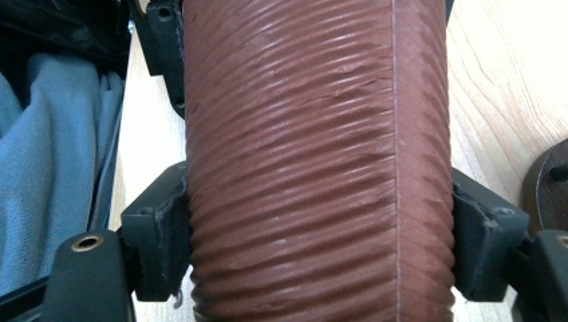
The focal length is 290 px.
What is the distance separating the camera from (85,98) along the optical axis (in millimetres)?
206

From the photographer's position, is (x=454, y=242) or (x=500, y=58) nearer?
(x=454, y=242)

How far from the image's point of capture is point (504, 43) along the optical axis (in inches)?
7.89

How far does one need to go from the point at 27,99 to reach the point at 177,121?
0.349ft

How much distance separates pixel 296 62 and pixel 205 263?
49mm

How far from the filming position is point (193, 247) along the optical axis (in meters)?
0.07

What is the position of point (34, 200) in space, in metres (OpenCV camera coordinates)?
(-0.123, 0.020, 0.142)

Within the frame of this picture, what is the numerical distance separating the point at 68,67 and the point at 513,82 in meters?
0.32

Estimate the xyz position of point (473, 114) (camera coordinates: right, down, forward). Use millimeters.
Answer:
(120, -29, 182)

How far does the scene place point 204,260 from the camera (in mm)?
67

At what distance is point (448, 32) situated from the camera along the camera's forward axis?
0.21 meters

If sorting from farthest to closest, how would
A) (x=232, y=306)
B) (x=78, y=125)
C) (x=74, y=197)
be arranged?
1. (x=78, y=125)
2. (x=74, y=197)
3. (x=232, y=306)

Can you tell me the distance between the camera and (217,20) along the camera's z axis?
0.206 feet

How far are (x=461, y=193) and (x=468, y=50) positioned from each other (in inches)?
6.91

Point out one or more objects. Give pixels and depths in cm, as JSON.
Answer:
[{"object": "cup", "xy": [302, 161], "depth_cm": 5.6}]

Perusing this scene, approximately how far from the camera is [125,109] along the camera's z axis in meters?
0.21

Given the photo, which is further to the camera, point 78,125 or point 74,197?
point 78,125

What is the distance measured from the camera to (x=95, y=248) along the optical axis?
2.40 inches
